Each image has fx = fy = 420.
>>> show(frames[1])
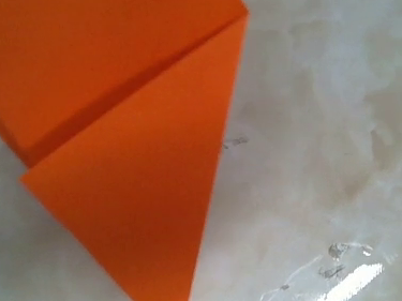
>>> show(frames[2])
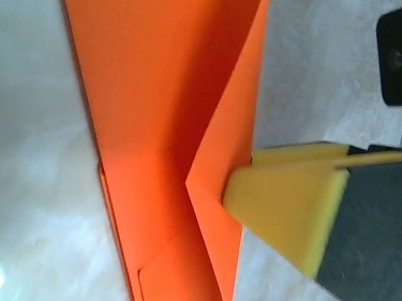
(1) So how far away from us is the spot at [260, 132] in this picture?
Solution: 205 mm
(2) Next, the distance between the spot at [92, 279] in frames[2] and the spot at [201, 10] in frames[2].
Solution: 93 mm
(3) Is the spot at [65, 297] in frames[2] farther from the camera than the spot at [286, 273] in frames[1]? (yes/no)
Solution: no
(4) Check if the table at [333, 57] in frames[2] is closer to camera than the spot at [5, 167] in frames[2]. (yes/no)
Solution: no
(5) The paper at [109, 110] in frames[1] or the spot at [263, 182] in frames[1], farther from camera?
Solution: the spot at [263, 182] in frames[1]
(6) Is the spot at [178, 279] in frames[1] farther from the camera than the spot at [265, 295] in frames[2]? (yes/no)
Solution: no
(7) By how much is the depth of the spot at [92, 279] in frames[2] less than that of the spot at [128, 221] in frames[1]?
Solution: 21 mm
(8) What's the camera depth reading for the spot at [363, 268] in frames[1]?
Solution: 197 mm
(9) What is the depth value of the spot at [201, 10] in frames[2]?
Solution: 140 mm
